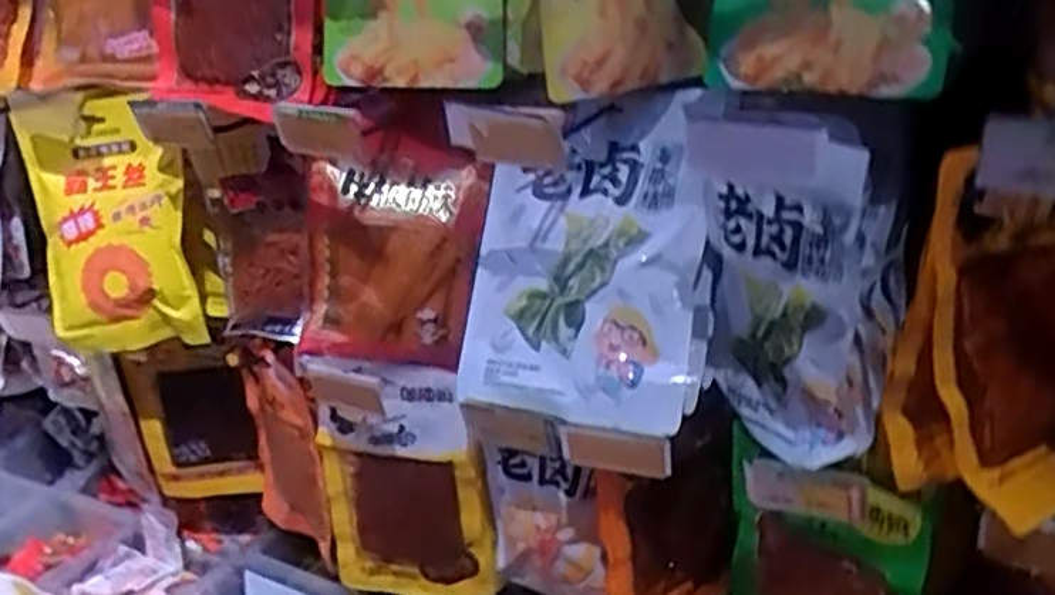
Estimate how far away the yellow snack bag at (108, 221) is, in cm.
94.0
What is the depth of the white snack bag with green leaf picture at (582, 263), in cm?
77.0
